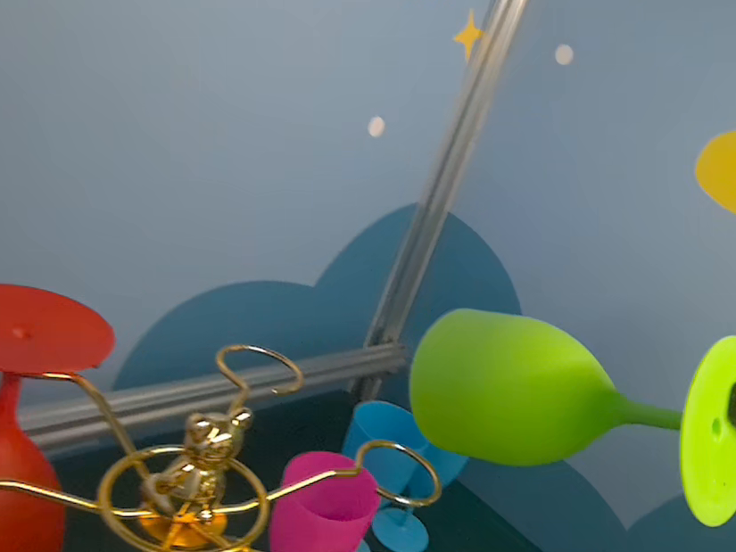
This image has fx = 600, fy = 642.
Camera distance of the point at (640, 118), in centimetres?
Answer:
Roughly 74.7 cm.
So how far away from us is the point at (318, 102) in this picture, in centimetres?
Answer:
Roughly 71.9 cm.
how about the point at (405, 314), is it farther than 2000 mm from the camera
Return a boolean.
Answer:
False
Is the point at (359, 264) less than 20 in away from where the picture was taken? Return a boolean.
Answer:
False
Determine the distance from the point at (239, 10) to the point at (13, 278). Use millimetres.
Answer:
Roughly 291 mm.
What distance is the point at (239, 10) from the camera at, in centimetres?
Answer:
Roughly 60.6 cm.
